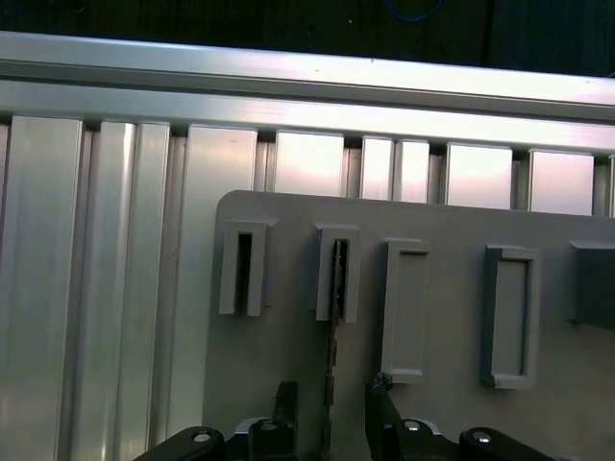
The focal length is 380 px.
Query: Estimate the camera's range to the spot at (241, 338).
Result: Looks like 6.5 inches.
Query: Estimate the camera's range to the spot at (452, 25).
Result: Looks like 39.9 inches.
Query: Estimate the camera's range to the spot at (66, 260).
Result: Looks like 6.7 inches.
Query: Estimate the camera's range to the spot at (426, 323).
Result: Looks like 6.5 inches.
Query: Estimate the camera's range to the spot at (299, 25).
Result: Looks like 39.1 inches.
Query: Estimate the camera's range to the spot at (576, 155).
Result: Looks like 7.0 inches.
